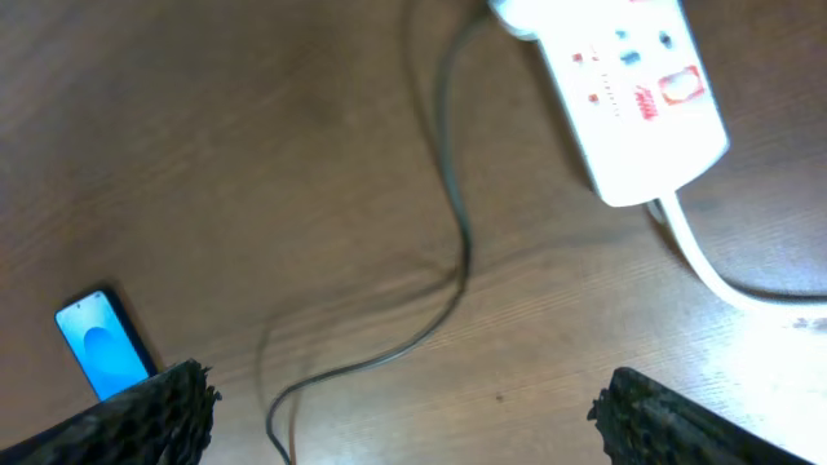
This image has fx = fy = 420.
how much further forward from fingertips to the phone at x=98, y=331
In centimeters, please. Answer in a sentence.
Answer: The forward offset of the phone at x=98, y=331 from the gripper's fingertips along the tool axis is 22.2 centimeters.
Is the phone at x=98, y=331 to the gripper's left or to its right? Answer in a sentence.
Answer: To reach the phone at x=98, y=331, the hand has to go left.
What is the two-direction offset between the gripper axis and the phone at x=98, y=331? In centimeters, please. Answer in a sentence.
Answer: To center the phone at x=98, y=331 on the tool axis, the gripper moves 27.5 centimeters left and 16.1 centimeters down.
